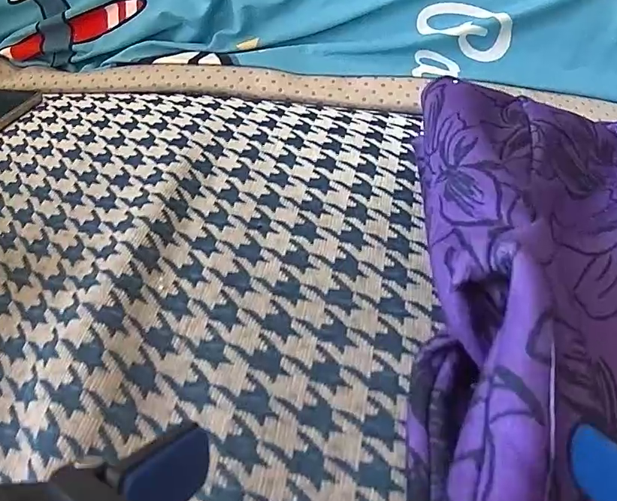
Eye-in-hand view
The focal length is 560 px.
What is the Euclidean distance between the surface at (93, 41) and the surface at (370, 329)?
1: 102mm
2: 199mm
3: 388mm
3
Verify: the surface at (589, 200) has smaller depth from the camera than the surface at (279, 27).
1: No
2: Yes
2
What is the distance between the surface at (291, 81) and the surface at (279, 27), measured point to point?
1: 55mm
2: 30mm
1
